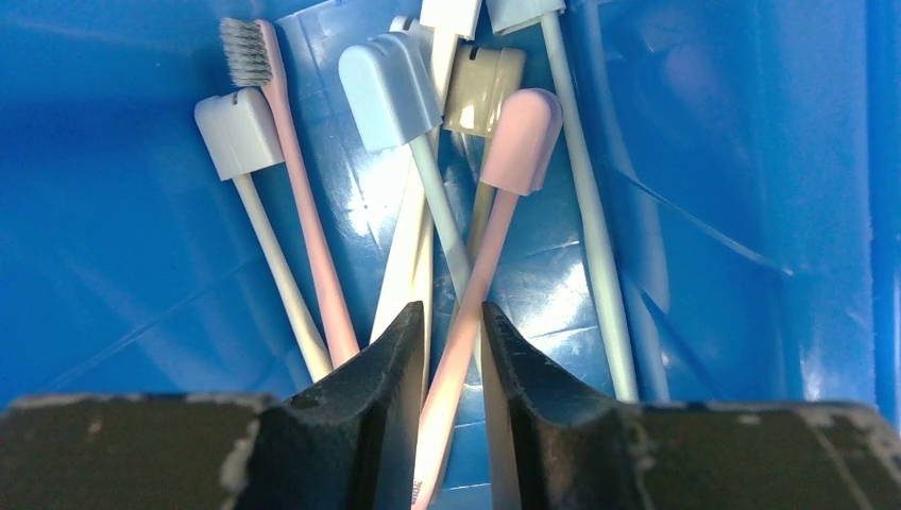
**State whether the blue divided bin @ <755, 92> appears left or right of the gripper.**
Right

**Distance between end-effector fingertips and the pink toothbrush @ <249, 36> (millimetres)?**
109 mm

